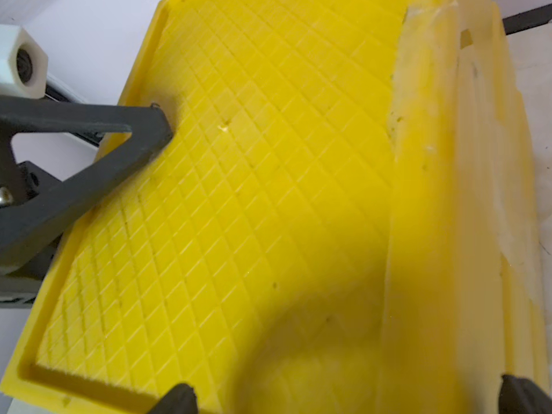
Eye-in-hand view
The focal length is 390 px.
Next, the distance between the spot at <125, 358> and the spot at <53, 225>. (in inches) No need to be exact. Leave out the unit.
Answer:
2
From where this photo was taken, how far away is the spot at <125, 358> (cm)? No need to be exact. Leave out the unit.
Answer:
15
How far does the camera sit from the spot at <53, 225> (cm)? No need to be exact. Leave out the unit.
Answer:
17
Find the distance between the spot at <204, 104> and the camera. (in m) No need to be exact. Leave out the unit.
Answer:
0.18
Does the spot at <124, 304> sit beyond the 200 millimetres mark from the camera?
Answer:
Nope
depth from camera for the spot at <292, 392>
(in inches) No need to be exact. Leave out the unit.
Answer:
4
